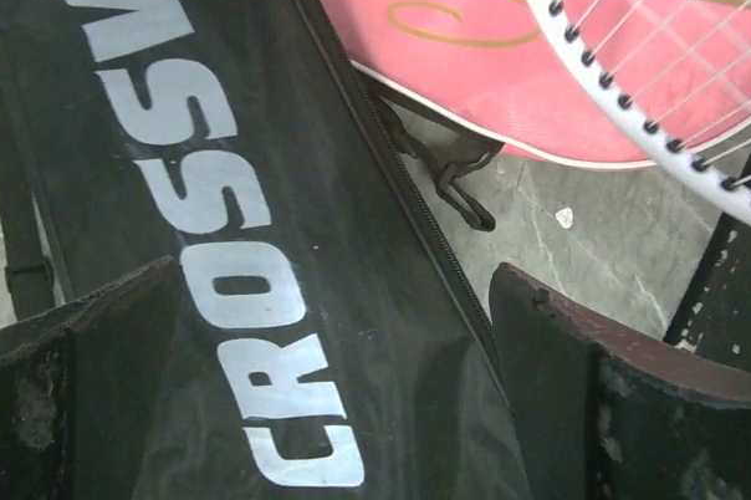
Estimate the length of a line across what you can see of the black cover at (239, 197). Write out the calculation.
Real size ~ 16.8 cm
Opposite edges: (55, 268), (387, 141)
Size in pixels = sqrt((387 - 55)**2 + (268 - 141)**2) = 355 px
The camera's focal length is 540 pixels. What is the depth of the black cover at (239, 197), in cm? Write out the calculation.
Distance = focal length * real size / size in pixels = 540 * 16.8 / 355 = 25.6 cm
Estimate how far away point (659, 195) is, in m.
0.267
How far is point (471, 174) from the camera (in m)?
0.267
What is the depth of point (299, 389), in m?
0.249
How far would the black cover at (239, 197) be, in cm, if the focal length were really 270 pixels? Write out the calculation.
Distance = focal length * real size / size in pixels = 270 * 16.8 / 355 = 12.8 cm
